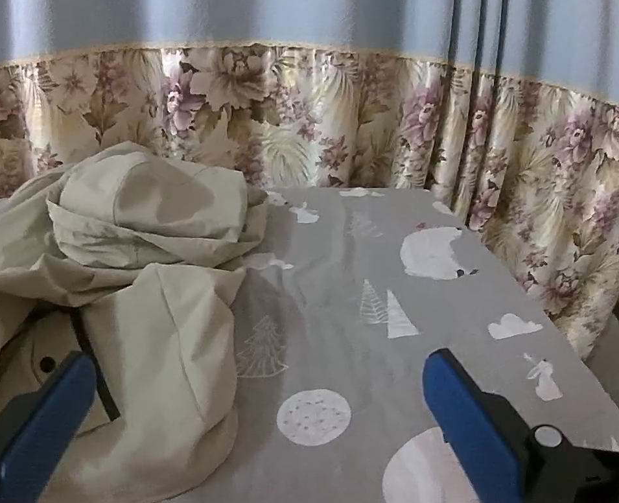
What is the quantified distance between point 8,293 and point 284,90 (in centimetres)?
57.2

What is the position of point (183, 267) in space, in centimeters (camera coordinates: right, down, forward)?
(-10.7, 1.4, 33.0)

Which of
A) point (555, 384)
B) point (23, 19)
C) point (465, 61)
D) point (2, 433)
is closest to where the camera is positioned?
point (2, 433)

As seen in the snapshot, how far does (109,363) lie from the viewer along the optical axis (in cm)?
27.8

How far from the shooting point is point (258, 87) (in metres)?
0.684

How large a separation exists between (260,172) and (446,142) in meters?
0.370

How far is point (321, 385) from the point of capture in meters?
0.329

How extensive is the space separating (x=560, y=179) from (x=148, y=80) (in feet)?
2.767

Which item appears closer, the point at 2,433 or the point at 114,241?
the point at 2,433

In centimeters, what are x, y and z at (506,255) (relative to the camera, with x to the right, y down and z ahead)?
(48.0, 1.4, 88.7)

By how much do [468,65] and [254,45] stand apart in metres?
0.389

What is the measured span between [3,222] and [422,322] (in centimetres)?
47.8

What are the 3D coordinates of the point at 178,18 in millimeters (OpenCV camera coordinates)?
(-203, -379, 543)

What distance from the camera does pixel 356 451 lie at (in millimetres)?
275

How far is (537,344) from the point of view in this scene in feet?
1.259

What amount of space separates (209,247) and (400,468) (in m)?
0.281

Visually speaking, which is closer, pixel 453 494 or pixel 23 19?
pixel 453 494

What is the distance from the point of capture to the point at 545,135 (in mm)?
737

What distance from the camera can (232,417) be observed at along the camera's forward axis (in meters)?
0.276

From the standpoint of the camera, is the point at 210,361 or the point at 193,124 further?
the point at 193,124

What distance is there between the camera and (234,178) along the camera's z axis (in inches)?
20.08

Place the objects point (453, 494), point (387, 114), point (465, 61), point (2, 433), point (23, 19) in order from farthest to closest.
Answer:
point (387, 114) > point (465, 61) > point (23, 19) > point (453, 494) > point (2, 433)

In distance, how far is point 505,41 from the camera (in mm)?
630
